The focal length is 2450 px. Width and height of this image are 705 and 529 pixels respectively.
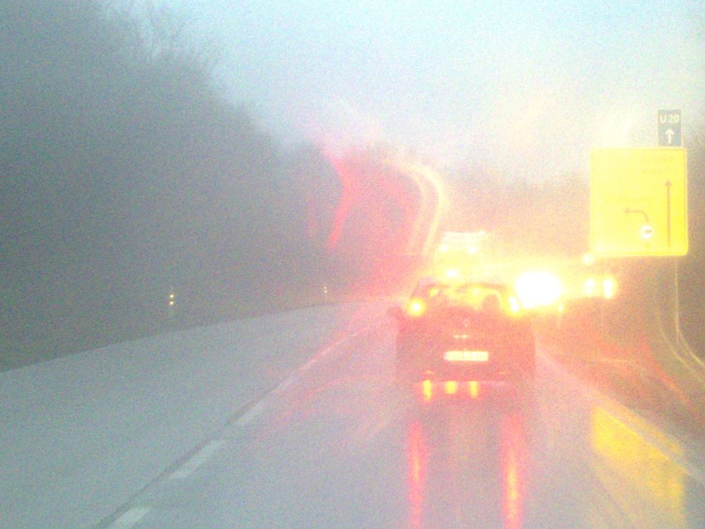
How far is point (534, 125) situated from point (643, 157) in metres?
2.66

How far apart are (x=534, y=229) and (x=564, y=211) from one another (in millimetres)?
817

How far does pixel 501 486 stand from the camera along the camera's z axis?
28054 millimetres

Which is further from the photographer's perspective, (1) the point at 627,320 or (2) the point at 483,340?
(1) the point at 627,320

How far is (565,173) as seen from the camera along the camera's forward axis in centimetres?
5753

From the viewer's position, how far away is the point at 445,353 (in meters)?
28.1

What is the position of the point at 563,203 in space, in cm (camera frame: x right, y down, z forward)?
(495, -142, 5758)

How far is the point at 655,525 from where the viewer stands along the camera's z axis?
57.2 m

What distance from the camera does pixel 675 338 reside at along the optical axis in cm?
5723

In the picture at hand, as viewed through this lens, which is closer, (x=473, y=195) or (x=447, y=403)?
(x=447, y=403)

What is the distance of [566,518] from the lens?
5731 centimetres

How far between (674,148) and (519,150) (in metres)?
3.63

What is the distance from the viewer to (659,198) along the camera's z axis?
5738 centimetres

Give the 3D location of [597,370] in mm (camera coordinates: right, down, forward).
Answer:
(5753, 2457, 57450)

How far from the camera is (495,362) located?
28.1 m

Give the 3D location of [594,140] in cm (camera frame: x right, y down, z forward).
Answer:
(568, -288, 5747)

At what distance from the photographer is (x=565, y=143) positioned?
189ft

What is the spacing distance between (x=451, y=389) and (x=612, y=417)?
29967 millimetres

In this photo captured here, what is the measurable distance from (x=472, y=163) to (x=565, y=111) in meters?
2.50

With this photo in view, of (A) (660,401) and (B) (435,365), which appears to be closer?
(B) (435,365)

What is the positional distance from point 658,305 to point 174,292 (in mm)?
11603
